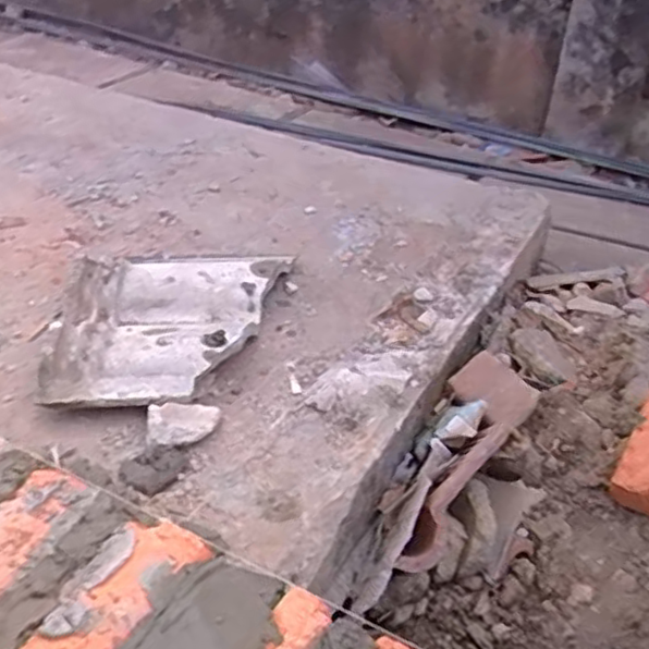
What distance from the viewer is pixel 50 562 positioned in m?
0.57

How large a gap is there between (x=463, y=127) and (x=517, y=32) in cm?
28.6

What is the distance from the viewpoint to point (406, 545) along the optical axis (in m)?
0.72

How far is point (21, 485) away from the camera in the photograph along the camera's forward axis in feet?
2.07

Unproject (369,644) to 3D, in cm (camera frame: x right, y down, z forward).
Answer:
(3.3, 23.2, 52.4)

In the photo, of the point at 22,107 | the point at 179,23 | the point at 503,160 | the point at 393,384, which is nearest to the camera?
the point at 393,384

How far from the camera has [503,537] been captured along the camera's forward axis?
741mm

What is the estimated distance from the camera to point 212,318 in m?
0.90

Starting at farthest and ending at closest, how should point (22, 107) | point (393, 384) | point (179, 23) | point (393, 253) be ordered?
point (179, 23) → point (22, 107) → point (393, 253) → point (393, 384)

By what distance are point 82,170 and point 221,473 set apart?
2.656 ft

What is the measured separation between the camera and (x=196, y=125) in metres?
1.54

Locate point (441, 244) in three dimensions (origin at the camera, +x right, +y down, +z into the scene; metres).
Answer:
(0.185, -0.126, 1.121)

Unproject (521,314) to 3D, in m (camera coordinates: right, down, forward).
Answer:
(0.285, -0.015, 1.031)

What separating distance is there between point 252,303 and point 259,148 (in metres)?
0.62

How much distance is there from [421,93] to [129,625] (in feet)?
6.08

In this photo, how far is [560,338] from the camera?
0.98m

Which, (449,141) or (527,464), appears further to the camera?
(449,141)

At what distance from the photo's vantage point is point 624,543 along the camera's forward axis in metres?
0.76

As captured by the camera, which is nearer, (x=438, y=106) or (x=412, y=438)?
(x=412, y=438)

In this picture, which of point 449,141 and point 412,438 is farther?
point 449,141

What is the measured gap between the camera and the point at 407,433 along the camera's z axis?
0.81 metres

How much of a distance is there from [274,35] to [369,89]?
374 mm

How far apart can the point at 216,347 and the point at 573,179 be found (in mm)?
1231
